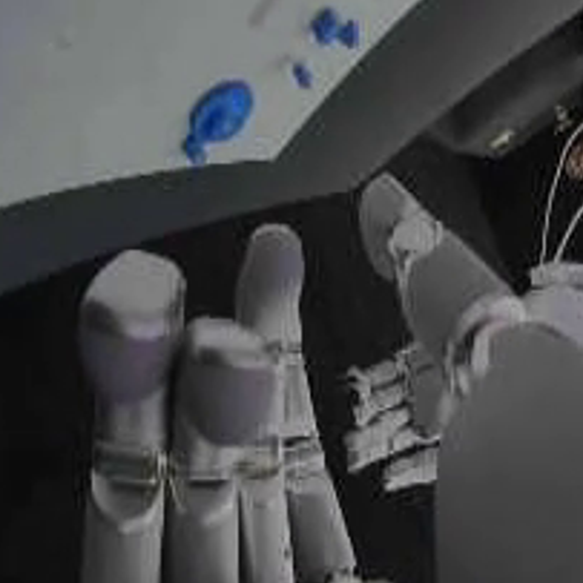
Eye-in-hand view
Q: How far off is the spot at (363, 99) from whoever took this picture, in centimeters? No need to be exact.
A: around 53 cm
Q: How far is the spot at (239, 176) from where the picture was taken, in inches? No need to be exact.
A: around 22 in
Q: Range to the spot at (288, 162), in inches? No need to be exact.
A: around 24 in
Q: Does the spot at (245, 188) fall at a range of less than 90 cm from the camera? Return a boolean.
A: true
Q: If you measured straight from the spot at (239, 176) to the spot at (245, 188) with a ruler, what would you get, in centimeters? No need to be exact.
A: around 5 cm
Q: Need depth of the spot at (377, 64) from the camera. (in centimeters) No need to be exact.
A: around 46 cm
